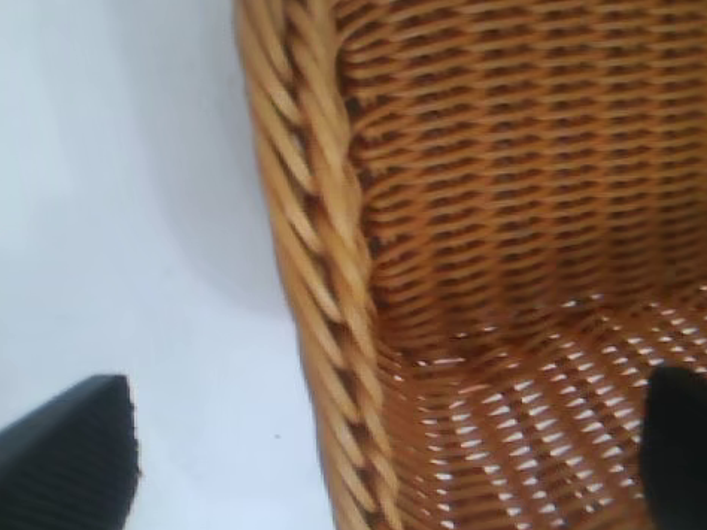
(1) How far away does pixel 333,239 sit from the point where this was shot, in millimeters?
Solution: That's 138 millimeters.
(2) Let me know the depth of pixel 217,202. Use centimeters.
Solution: Somewhere near 22.3 centimeters.
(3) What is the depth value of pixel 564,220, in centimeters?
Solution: Somewhere near 25.2 centimeters.
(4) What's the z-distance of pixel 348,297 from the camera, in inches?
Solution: Estimated at 5.6 inches.
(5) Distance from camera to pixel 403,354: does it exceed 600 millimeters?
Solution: no
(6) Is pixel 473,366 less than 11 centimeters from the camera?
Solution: no
